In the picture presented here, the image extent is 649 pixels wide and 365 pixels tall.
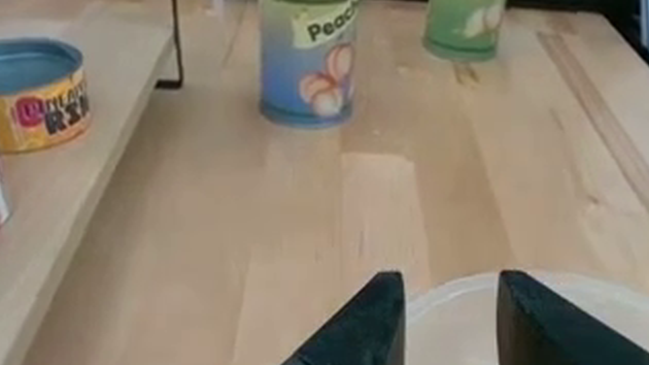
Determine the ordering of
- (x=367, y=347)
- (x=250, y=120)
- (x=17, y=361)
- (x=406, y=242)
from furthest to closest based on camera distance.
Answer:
(x=250, y=120)
(x=406, y=242)
(x=17, y=361)
(x=367, y=347)

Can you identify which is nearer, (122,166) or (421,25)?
(122,166)

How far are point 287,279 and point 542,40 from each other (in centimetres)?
40.9

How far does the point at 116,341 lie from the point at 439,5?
0.39m

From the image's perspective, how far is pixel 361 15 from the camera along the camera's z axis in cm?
64.5

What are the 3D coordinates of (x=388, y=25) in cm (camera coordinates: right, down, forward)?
(6.2, -14.8, 62.8)

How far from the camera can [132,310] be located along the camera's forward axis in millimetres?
315

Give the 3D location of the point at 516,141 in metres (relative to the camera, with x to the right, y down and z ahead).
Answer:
(0.135, -0.029, 0.459)

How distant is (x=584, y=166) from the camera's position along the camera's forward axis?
1.425 feet

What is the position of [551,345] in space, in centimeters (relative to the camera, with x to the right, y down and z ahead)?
(2.7, 1.9, 7.6)

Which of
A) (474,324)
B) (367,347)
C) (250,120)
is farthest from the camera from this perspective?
(250,120)

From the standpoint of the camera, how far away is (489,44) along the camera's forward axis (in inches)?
22.33

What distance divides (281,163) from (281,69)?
0.07 m

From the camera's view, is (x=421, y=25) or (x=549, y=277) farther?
(x=421, y=25)

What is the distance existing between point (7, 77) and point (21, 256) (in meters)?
0.10

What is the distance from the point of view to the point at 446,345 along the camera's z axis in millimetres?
266

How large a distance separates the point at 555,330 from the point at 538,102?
1.509ft

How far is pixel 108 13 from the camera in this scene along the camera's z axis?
2.024 ft

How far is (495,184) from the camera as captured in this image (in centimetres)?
41.3

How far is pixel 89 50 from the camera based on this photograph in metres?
0.44

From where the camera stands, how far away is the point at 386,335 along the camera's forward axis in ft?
0.26

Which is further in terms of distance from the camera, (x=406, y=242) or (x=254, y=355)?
(x=406, y=242)

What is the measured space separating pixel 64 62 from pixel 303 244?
0.15 metres
